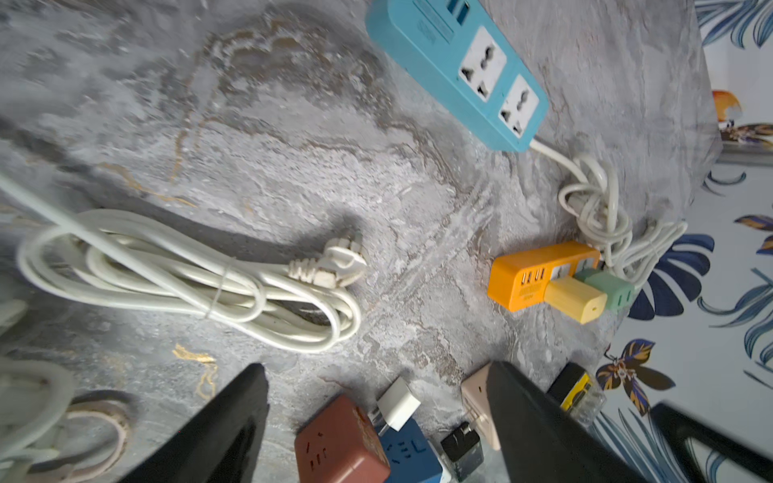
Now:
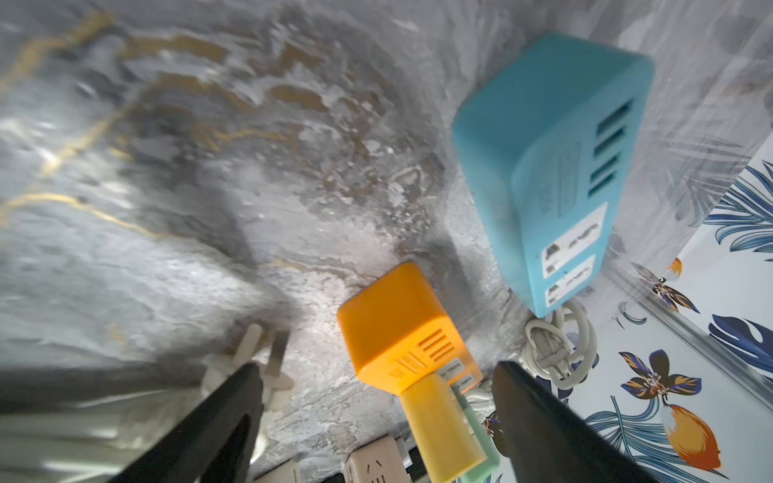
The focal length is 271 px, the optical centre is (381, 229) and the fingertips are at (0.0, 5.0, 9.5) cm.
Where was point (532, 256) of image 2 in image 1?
[451, 77]
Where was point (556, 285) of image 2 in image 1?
[505, 110]
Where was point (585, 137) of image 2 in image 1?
out of view
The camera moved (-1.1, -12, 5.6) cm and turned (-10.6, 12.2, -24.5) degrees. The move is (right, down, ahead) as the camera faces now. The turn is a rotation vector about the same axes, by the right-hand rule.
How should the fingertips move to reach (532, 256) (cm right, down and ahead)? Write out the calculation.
In image 1: (451, 77)
Lens distortion: small
Without the rotation = (451, 77) rotated by (10.6, -12.2, 24.5) degrees = (468, 51)
Parallax in y = 51 - 256 = -205 px
Pixels from centre = 51 - 229 = -178 px
Depth = (focal length * move down - pixels from centre * move ahead) / parallax = (271 * (-12) - (-178) * 5.6) / (-205) = (-3252 - (-996.8)) / (-205) = -2255.2 / (-205) = 11.0 cm
Right of the camera = (x - centre x) * depth / focal length = (532 - 381) * 11.0 / 271 = 6.1 cm
Down from the camera = (y - centre y) * depth / focal length = (256 - 229) * 11.0 / 271 = 1.1 cm
From the fingertips = (right, down, depth) - fingertips = (6.1, 1.1, 11.0) - (0.0, 5.0, 9.5) = (6.1, -3.9, 1.5) cm
Between the fingers? no
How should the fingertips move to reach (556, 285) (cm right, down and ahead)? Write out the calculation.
In image 1: (505, 110)
Lens distortion: small
Without the rotation = (505, 110) rotated by (10.6, -12.2, 24.5) degrees = (496, 113)
Parallax in y = 113 - 285 = -172 px
Pixels from centre = 113 - 229 = -116 px
Depth = (focal length * move down - pixels from centre * move ahead) / parallax = (271 * (-12) - (-116) * 5.6) / (-172) = (-3252 - (-649.6)) / (-172) = -2602.4 / (-172) = 15.1 cm
Right of the camera ≈ 9.8 cm
Down from the camera ≈ 2.9 cm
From the fingertips = (right, down, depth) - fingertips = (9.8, 2.9, 15.1) - (0.0, 5.0, 9.5) = (9.8, -2.1, 5.6) cm
Between the fingers? no
